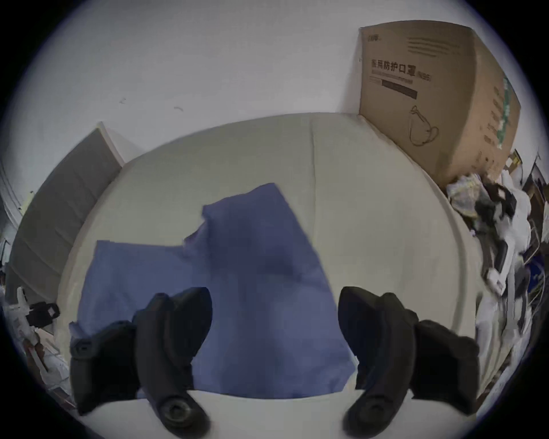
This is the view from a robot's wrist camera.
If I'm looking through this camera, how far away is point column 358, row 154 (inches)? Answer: approx. 15.6 in
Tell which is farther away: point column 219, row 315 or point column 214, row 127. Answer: point column 214, row 127
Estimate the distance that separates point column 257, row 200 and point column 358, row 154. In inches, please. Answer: approx. 12.4 in
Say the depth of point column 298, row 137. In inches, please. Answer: approx. 19.4 in
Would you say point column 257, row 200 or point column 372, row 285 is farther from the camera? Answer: point column 257, row 200
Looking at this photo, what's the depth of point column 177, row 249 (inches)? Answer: approx. 10.8 in
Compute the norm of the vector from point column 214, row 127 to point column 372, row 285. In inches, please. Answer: approx. 34.3 in
